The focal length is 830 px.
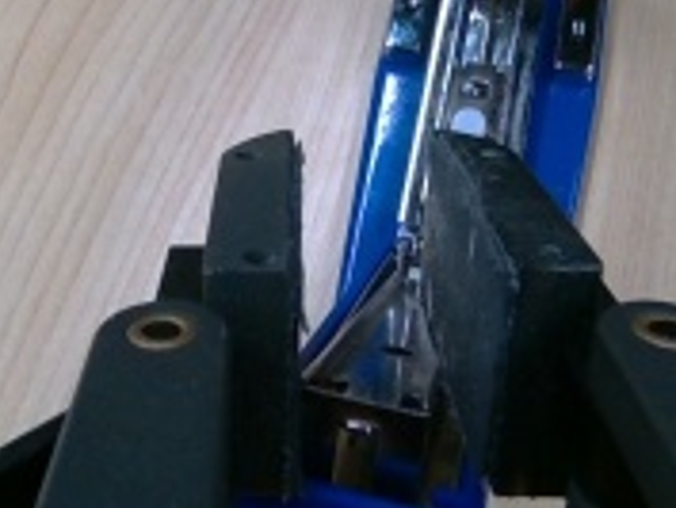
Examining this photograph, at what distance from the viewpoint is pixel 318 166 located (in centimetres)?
22.3

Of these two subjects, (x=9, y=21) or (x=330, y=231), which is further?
(x=9, y=21)

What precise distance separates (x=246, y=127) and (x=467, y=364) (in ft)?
0.512

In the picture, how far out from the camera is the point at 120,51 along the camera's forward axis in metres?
0.246

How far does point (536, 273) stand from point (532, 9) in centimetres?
15.2

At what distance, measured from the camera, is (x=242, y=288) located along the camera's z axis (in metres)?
0.075

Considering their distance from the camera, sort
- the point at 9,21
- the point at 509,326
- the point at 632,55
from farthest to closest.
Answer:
1. the point at 9,21
2. the point at 632,55
3. the point at 509,326

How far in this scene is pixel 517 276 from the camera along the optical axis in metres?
0.074

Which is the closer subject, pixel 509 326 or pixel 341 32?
pixel 509 326

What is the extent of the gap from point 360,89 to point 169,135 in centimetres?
5.6

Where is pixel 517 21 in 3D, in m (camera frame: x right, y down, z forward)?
(0.044, -0.057, 0.203)

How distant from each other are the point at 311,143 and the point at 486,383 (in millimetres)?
154

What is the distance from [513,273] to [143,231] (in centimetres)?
16.0

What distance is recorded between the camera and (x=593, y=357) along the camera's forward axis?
72 mm

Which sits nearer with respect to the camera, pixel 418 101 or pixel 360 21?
pixel 418 101

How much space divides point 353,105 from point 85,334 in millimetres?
94

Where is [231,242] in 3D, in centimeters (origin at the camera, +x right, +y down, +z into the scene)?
(-1.0, -0.1, 7.9)

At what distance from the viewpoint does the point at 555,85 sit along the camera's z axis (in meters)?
0.210

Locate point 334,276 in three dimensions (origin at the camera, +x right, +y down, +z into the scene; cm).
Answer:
(-0.1, 0.5, 20.9)

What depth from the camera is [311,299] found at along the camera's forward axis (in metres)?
0.206

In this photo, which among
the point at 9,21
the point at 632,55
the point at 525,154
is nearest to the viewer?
the point at 525,154

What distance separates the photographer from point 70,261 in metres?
0.217

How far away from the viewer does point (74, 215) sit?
0.733 feet
